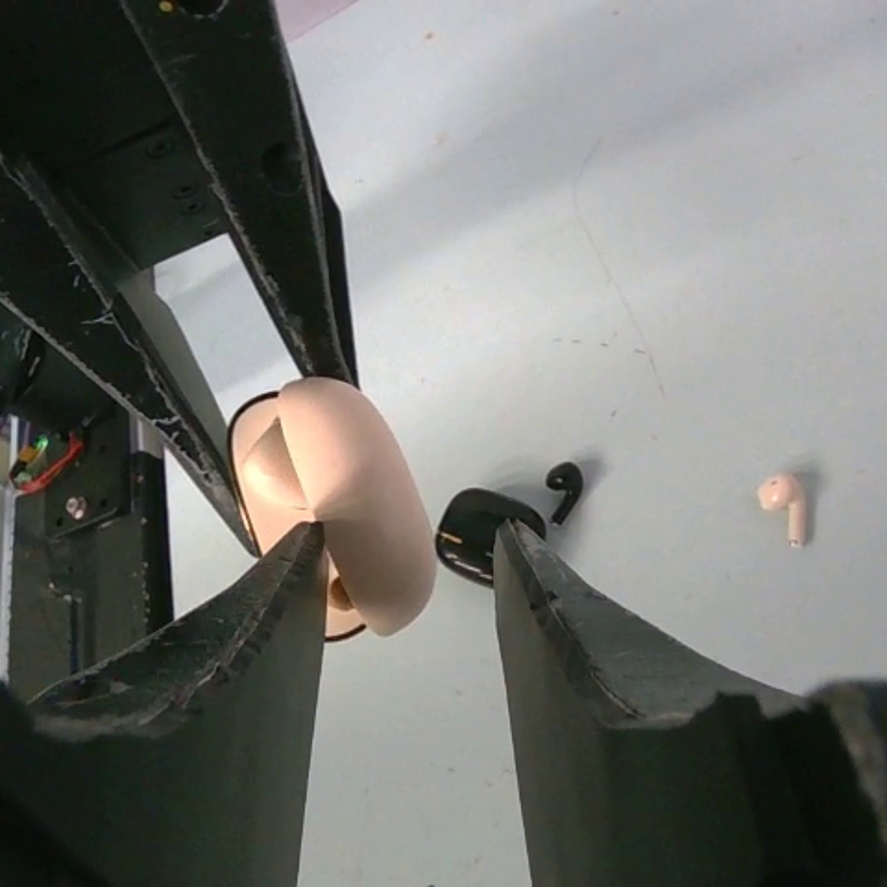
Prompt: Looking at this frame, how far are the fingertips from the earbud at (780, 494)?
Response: 25.1 cm

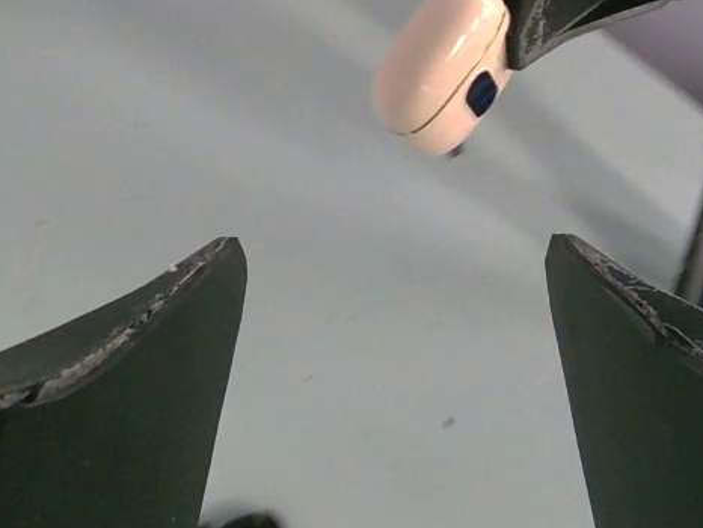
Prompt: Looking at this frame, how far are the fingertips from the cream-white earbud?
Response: 6.4 cm

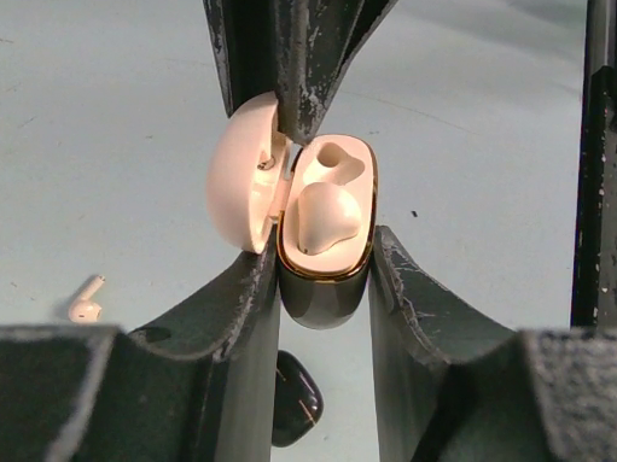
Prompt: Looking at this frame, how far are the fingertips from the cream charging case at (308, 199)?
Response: 3.2 cm

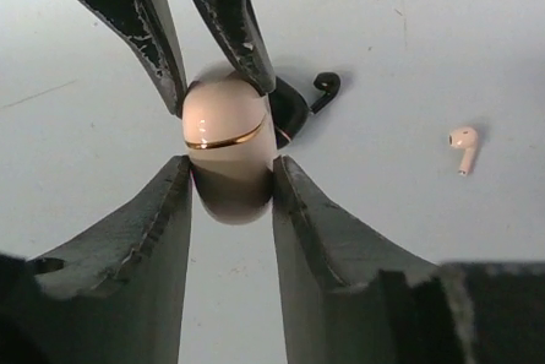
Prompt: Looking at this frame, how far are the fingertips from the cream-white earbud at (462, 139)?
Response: 25.0 cm

